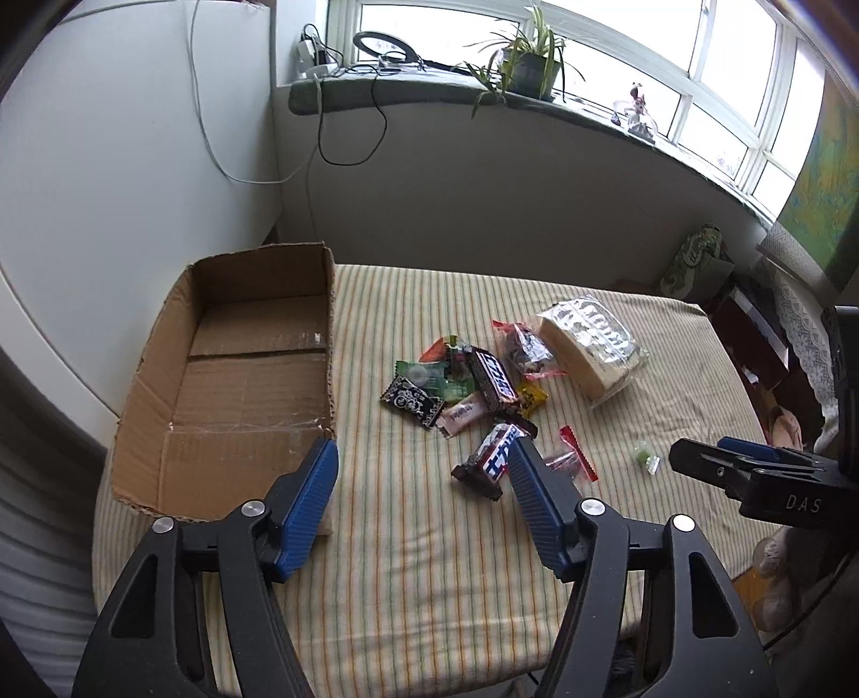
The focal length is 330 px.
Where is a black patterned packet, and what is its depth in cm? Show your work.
Position in the image: (411, 400)
Endpoints: (388, 387), (439, 417)
Apparent size = sqrt((439 - 388)**2 + (417 - 387)**2) = 59 px
Physical size ~ 5.0 cm
Depth = focal length * physical size / apparent size = 330 * 5.0 / 59 = 28.0 cm
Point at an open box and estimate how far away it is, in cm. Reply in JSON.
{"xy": [258, 371], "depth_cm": 27.8}
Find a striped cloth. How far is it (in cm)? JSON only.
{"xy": [430, 564], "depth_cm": 19.9}
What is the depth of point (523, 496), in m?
0.098
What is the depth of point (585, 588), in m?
0.050
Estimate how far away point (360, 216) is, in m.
0.712
